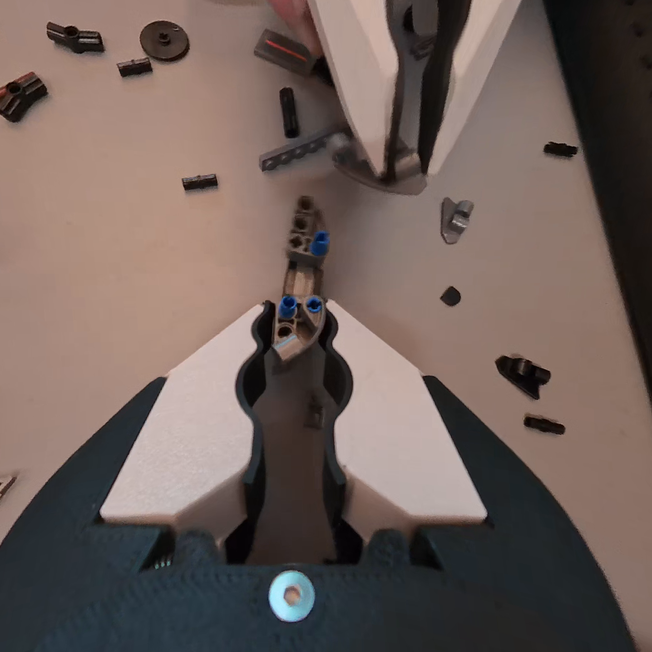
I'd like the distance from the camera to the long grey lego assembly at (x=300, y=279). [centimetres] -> 13.5 centimetres
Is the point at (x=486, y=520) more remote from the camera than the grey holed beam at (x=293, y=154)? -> No
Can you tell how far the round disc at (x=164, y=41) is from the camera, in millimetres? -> 186 millimetres
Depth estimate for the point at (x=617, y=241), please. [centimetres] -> 20.7 centimetres
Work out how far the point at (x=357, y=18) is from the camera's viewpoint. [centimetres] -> 9.2 centimetres
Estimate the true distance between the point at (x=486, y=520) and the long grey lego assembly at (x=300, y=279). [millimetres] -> 95 millimetres
